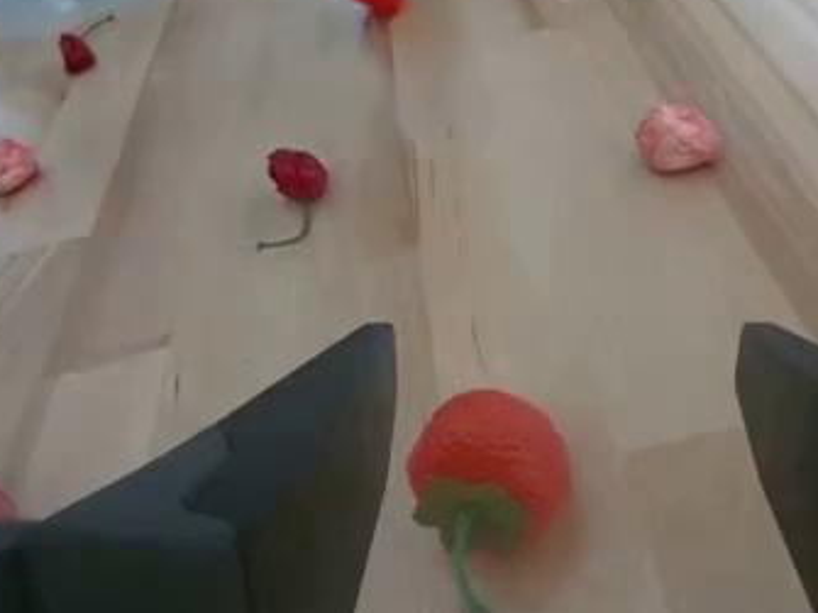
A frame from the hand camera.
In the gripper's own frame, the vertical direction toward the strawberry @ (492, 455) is down.
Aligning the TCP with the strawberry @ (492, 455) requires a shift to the left.
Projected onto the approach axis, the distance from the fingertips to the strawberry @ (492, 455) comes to 5.9 centimeters.
